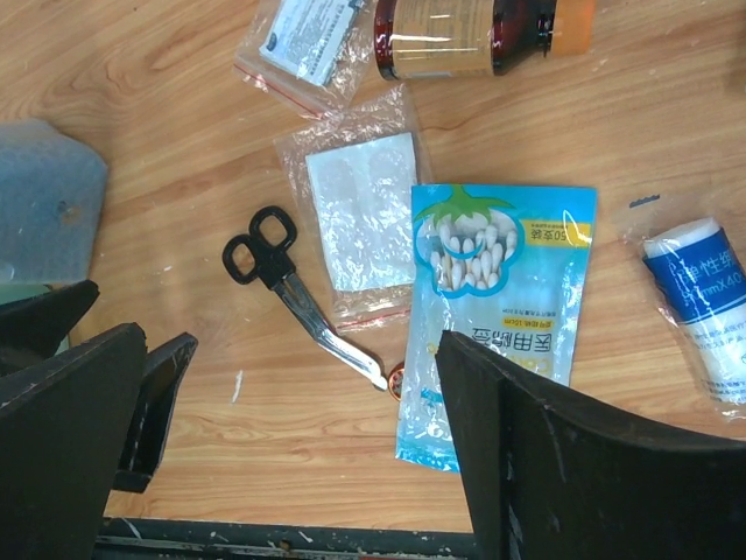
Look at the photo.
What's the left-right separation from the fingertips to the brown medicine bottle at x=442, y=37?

Maybe 0.070 m right.

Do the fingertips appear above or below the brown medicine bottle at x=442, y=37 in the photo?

The fingertips appear below the brown medicine bottle at x=442, y=37 in the photo.

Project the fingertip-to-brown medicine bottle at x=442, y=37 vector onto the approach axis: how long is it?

Roughly 0.159 m ahead of the tips.

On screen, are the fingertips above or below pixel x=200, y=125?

The fingertips appear below pixel x=200, y=125 in the frame.

